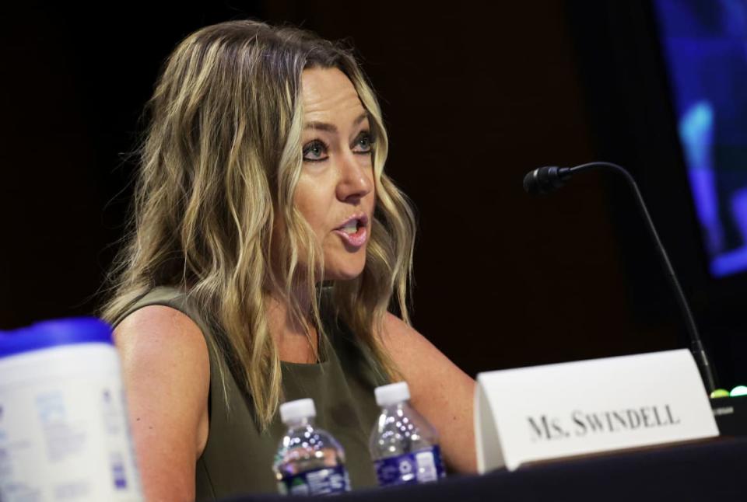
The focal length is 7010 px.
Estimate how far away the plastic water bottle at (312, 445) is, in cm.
550.8
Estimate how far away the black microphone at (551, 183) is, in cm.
592.0
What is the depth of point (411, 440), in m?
5.55
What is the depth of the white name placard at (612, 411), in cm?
544.5
